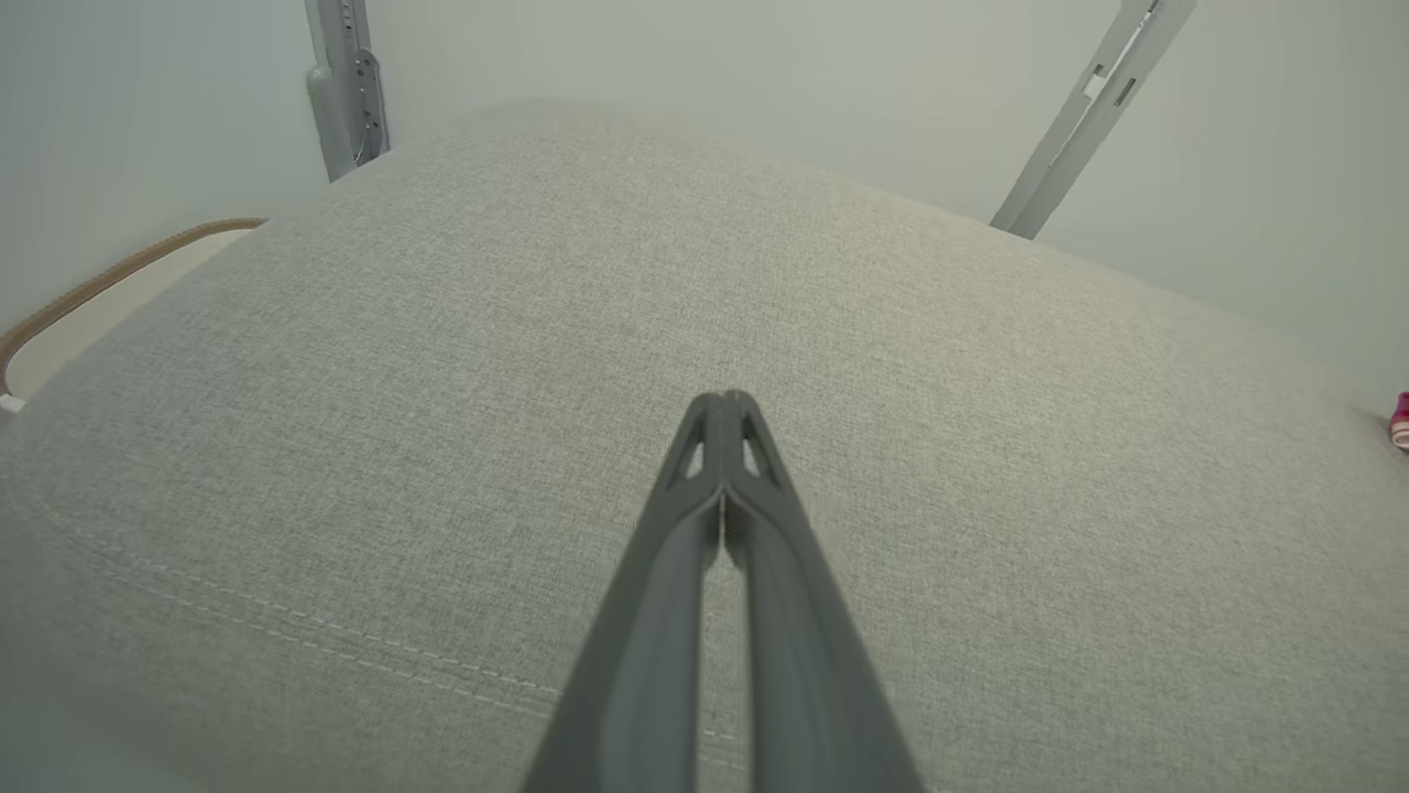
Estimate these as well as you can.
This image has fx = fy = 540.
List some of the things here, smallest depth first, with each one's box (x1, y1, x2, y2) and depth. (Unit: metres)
- grey metal bracket: [991, 0, 1197, 239]; 0.612 m
- grey metal bracket: [306, 0, 390, 181]; 0.766 m

